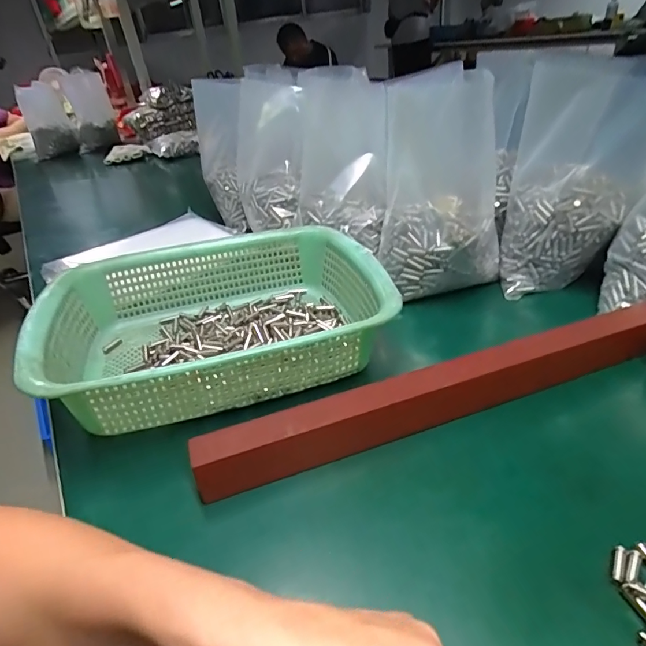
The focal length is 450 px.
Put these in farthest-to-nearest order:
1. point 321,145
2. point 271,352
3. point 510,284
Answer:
point 321,145 → point 510,284 → point 271,352

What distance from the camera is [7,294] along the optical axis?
2.180 meters

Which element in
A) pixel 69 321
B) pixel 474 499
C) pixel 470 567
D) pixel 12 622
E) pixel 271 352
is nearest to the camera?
pixel 12 622

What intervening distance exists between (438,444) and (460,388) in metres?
0.044

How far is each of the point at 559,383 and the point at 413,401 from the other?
0.140 meters

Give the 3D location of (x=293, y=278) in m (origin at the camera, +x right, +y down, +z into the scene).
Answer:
(-0.034, -0.053, 0.533)

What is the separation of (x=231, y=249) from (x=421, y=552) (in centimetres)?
35.6

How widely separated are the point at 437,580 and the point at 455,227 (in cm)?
33.9

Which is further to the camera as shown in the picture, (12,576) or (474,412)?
(474,412)

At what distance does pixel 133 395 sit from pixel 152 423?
3.6cm

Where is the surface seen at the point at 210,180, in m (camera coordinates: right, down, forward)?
(-0.184, -0.232, 0.735)

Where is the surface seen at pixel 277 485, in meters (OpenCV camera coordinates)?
(-0.032, 0.113, 0.316)

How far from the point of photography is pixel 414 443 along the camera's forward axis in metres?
0.334

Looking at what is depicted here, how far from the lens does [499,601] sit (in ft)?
0.782

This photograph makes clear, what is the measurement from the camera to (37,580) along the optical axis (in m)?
0.212

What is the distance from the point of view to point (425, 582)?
249 mm

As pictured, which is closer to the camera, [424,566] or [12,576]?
[12,576]

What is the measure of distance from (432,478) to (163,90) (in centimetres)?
134.4

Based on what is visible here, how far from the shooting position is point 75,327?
16.88 inches

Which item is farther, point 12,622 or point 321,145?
point 321,145

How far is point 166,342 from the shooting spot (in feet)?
1.456

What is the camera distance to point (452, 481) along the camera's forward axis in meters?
0.301

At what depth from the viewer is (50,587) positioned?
0.208 metres
